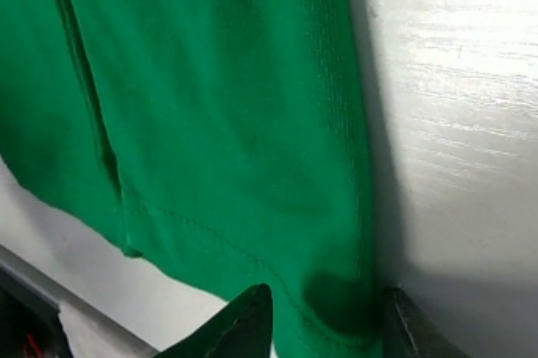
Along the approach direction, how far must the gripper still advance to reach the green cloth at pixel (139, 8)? Depth-wise, along the approach, the green cloth lies in front of the fingers by 6.4 cm.
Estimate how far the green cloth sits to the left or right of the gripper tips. Centering the tool tip on the green cloth calls for a sideways translation of 5.0 cm to the left.
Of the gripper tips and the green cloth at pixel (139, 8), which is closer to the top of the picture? The green cloth at pixel (139, 8) is closer to the top edge than the gripper tips.
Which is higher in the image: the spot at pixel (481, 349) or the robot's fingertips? The robot's fingertips are higher in the image.
